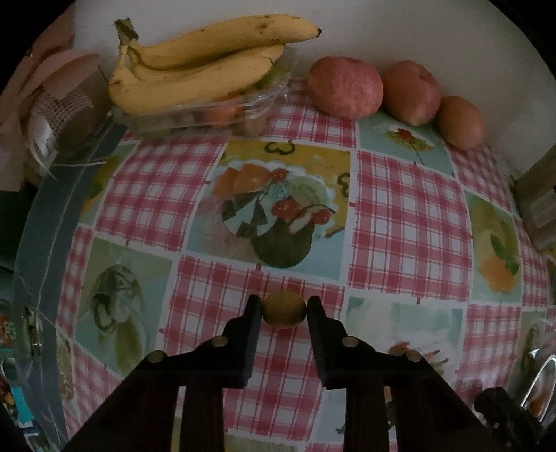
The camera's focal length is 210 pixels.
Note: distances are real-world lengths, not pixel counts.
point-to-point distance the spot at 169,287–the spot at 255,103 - 16 centimeters
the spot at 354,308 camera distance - 14 centimeters
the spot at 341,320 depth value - 13 centimeters
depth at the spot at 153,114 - 14 centimeters
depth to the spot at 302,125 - 19 centimeters
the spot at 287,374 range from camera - 13 centimeters
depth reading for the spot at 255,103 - 14 centimeters
